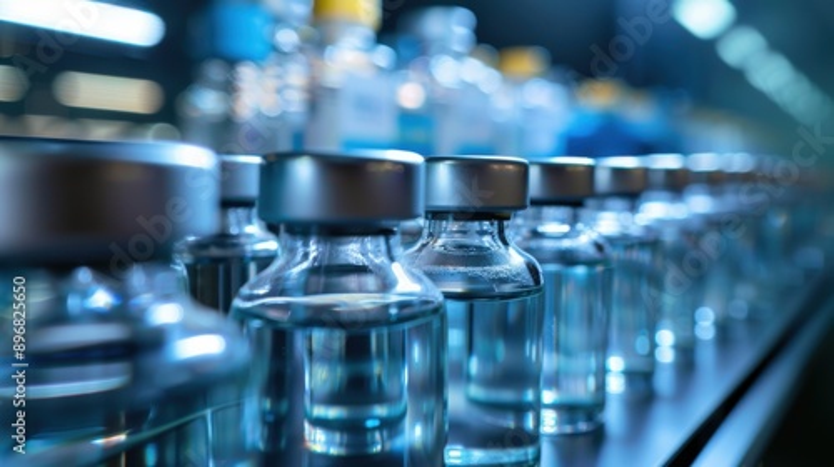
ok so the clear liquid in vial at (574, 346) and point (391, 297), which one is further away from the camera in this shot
The clear liquid in vial at (574, 346)
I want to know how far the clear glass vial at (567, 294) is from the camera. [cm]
~21.9 cm
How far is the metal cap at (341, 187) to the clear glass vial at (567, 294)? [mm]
~83 mm
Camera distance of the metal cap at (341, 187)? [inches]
~5.8 in
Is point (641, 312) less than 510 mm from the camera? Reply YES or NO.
YES
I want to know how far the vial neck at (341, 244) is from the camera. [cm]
~16.6 cm
